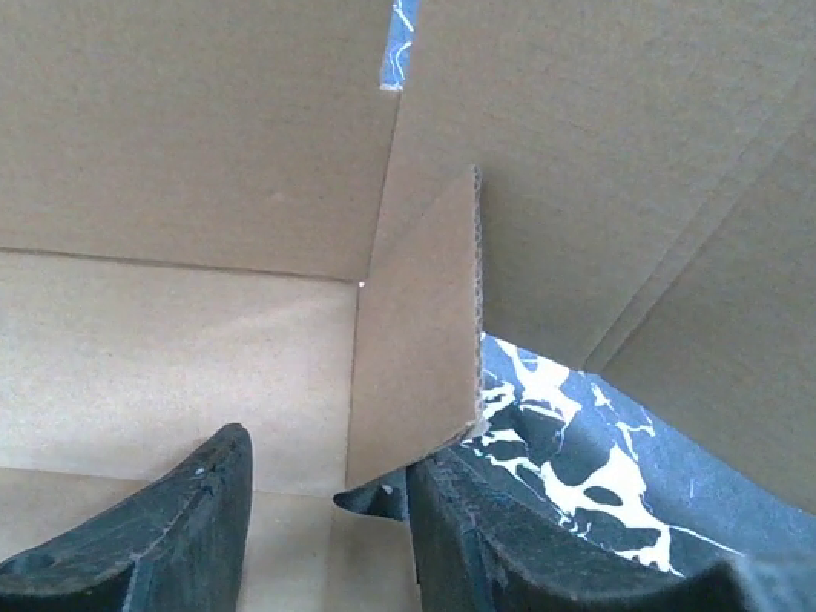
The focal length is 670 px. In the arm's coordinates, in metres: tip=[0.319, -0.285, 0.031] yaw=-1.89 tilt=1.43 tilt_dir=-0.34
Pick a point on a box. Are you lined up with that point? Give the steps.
Box: at (92, 230)
Spot straight below the gripper: (321, 461)
Offset right in the image ≈ -0.060 m
Offset up in the image ≈ 0.053 m
Image right, in the arm's axes = (cos(yaw), sin(yaw)) = (cos(-1.89), sin(-1.89)) = (-0.314, -0.949)
Image up, in the arm's axes = (-sin(yaw), cos(yaw)) = (0.949, -0.314)
Move = offset right × image right + offset up × image up = -0.060 × (-0.314, -0.949) + 0.053 × (0.949, -0.314) = (0.069, 0.040) m
New position = tip + move = (0.319, -0.285) + (0.069, 0.040) = (0.388, -0.245) m
Length of the move = √(0.069² + 0.040²) = 0.080 m
Lined up (within 0.02 m)? 0.080 ≥ 0.02, so no
